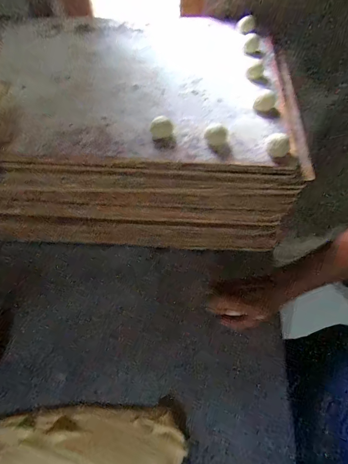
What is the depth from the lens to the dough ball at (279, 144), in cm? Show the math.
Edge pixels: (277, 132), (277, 158)
Real size across the view ≈ 3.5 cm
Size in the image = 158 - 132 = 26 px
Focal length ≈ 290 px
Distance from the camera = focal length × real size / size in the image = 290 × 3.5 / 26 = 39.0 cm
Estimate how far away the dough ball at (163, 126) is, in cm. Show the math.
Edge pixels: (161, 115), (161, 139)
Real size across the view ≈ 3.4 cm
Size in the image = 139 - 115 = 24 px
Distance from the camera = focal length × real size / size in the image = 290 × 3.4 / 24 = 41.1 cm
